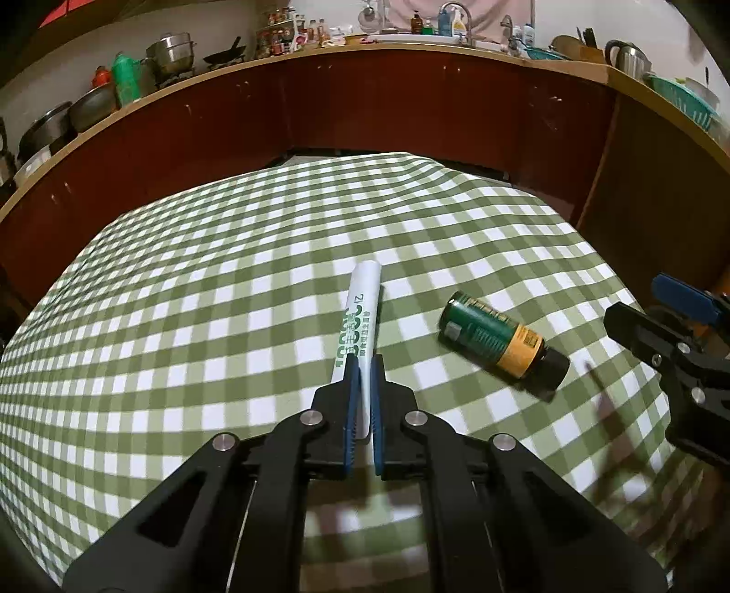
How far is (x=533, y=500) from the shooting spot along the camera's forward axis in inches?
1.72

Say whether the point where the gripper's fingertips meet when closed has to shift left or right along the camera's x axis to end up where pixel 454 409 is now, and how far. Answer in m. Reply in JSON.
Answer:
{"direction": "right", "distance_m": 0.042}

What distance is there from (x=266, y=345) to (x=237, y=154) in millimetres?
1543

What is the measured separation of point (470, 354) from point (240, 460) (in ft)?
0.39

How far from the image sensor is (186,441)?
0.367 feet

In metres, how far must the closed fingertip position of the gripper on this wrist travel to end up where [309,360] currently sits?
0.03

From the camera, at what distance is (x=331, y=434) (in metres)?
0.07

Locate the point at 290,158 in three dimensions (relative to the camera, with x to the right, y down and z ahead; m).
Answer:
(-0.517, -0.944, 1.730)

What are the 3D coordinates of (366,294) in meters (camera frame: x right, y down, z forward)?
(0.000, 0.000, 0.148)

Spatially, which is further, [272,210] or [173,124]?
[173,124]

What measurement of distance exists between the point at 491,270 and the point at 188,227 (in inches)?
12.02

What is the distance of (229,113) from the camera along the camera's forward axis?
1119 millimetres

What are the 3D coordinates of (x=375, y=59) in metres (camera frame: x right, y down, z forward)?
(0.052, -1.282, 1.127)

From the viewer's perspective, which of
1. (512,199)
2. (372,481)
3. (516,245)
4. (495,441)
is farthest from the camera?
(512,199)

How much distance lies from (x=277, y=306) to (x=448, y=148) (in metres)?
1.62

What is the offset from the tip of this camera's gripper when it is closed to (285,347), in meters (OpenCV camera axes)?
(-0.044, -0.006, 0.018)

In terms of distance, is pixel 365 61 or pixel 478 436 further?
pixel 365 61

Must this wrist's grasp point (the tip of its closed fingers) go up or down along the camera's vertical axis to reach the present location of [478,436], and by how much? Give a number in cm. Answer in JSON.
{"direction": "down", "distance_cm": 3.0}

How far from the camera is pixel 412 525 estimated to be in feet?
0.29

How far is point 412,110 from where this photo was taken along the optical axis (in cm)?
131.8

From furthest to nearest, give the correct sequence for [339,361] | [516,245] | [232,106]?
[232,106] > [516,245] > [339,361]

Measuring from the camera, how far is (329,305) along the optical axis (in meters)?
0.17

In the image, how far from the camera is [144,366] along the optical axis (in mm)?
141

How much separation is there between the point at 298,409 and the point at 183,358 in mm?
84

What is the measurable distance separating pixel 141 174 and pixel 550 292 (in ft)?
4.32

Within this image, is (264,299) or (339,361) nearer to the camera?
(339,361)

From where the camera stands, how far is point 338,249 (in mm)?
198
